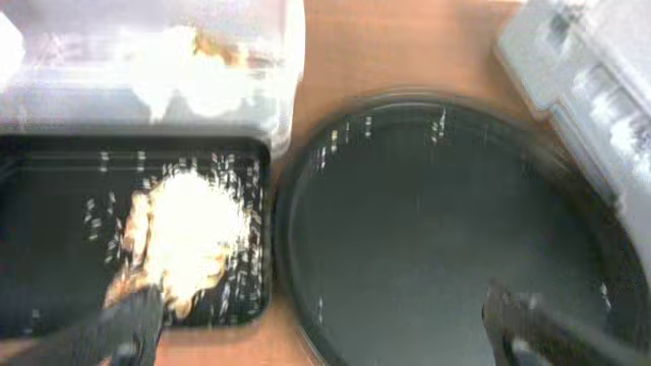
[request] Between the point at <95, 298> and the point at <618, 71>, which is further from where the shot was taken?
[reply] the point at <618, 71>
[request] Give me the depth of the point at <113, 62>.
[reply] roughly 40.5 centimeters
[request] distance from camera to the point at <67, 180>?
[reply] roughly 32.2 centimeters
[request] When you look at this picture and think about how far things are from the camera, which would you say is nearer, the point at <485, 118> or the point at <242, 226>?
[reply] the point at <242, 226>
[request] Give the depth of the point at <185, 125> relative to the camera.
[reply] roughly 34.2 centimeters
